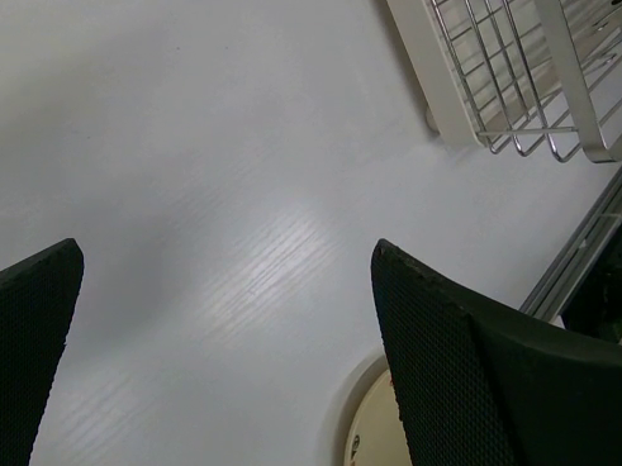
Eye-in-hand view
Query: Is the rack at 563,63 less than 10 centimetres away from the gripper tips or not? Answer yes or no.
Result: No
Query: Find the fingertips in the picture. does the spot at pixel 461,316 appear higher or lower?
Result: Lower
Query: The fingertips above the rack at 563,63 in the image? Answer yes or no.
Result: No
